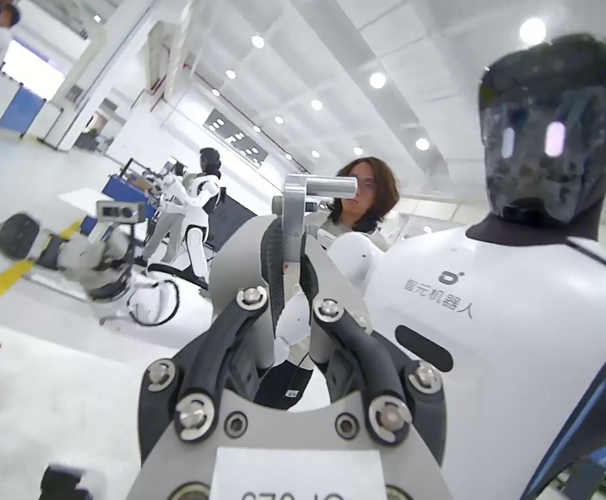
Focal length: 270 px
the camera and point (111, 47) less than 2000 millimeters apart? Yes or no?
no
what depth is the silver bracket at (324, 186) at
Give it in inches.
5.3
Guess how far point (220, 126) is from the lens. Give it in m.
6.741
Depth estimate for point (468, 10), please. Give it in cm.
289.6
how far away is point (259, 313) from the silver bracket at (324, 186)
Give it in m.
0.077
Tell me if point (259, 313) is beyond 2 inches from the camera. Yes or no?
yes
